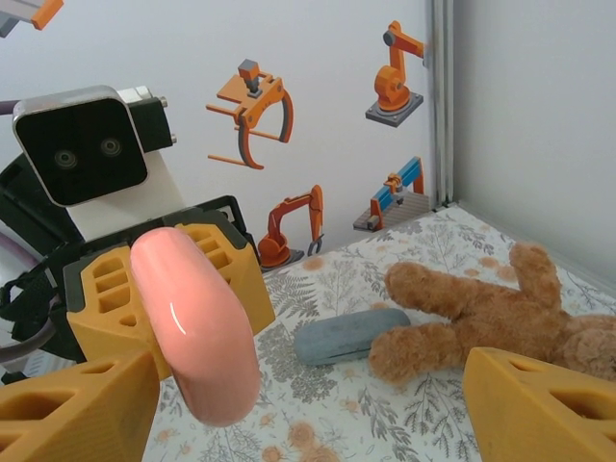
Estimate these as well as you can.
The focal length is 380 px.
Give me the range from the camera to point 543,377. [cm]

7 cm

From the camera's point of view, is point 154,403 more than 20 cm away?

no

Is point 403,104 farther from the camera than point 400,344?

yes

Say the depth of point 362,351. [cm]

50 cm

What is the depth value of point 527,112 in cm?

63 cm

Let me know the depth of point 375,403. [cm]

45 cm

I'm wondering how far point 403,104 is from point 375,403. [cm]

55 cm

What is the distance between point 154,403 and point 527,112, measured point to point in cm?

71 cm

